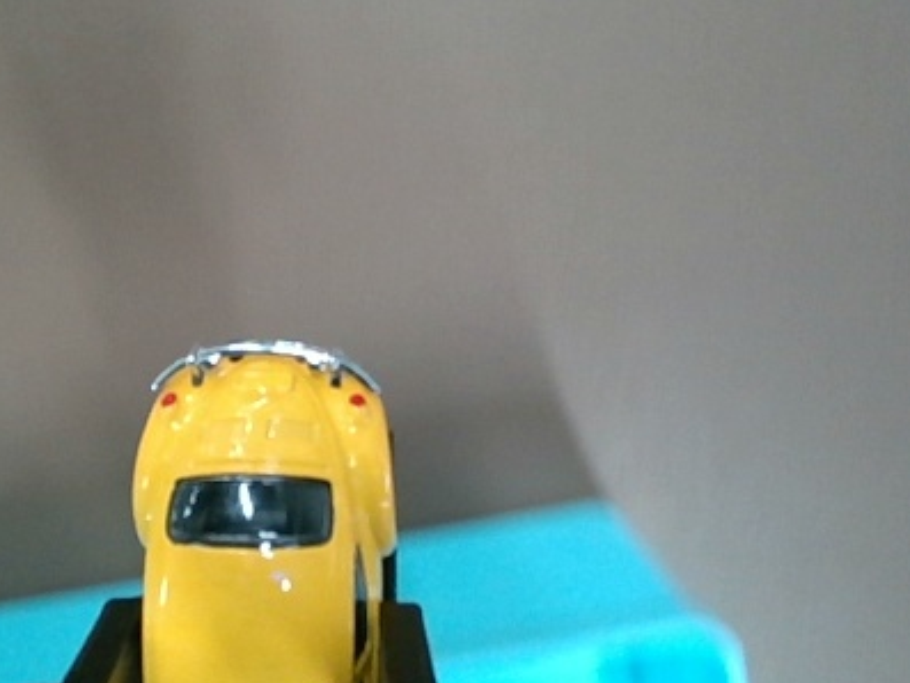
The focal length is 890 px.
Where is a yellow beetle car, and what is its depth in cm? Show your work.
Position in the image: (262, 477)
Edges: (145, 609), (377, 609)
Apparent size = 377 - 145 = 232 px
Actual size ≈ 3.9 cm
Distance = focal length * actual size / apparent size = 890 * 3.9 / 232 = 15.0 cm
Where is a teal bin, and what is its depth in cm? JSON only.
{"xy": [583, 638], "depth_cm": 19.7}
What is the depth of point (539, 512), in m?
0.339
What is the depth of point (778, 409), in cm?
32.5
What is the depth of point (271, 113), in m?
0.311
